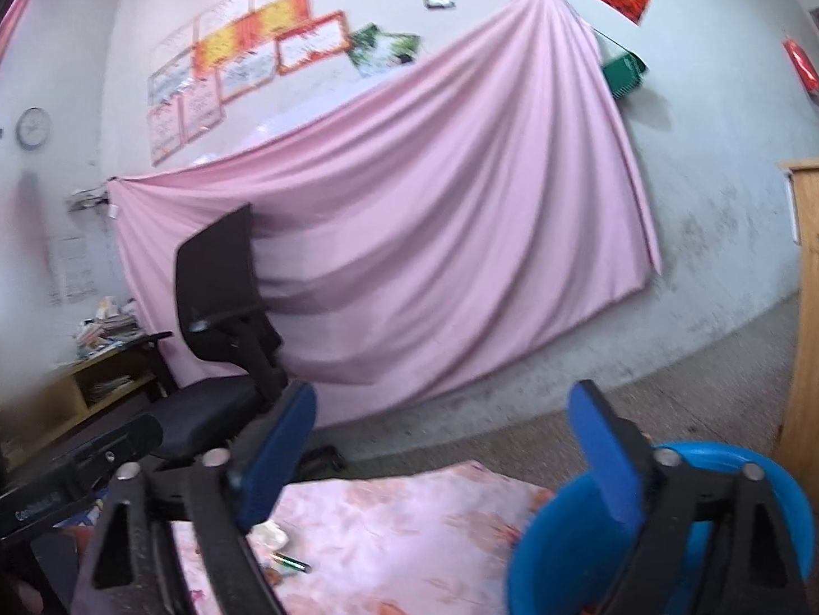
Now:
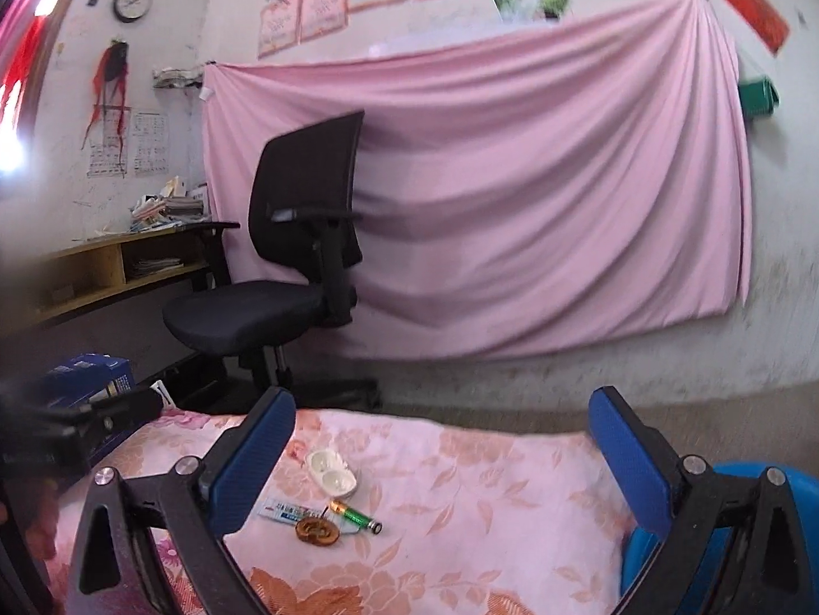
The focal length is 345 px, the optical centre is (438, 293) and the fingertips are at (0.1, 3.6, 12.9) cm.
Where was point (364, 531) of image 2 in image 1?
[297, 571]
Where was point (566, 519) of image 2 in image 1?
[441, 539]
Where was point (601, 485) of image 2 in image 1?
[485, 503]
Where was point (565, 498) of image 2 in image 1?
[439, 521]
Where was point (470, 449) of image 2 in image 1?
[368, 496]
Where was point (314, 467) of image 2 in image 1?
[257, 533]
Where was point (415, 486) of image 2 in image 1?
[330, 532]
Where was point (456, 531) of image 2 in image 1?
[360, 561]
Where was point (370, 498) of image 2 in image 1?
[300, 547]
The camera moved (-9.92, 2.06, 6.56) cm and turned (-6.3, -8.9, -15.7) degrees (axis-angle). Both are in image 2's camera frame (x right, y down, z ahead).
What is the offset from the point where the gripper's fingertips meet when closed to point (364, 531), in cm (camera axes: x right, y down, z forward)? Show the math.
In image 1: (297, 571)
Lens distortion: too large to triangulate
Depth ≈ 19.4 cm
Right of the camera ≈ -5.1 cm
Down from the camera ≈ 16.6 cm
Offset = (right, down, depth) − fingertips = (-5.1, 16.6, 19.4) − (0.1, 3.6, 12.9) = (-5.2, 13.0, 6.5) cm
Between the fingers? no
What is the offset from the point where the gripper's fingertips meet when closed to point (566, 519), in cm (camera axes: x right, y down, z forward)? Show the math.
In image 1: (441, 539)
Lens distortion: too large to triangulate
Depth ≈ 18.6 cm
Right of the camera ≈ 8.8 cm
Down from the camera ≈ 15.5 cm
Offset = (right, down, depth) − fingertips = (8.8, 15.5, 18.6) − (0.1, 3.6, 12.9) = (8.7, 11.9, 5.7) cm
Between the fingers? no
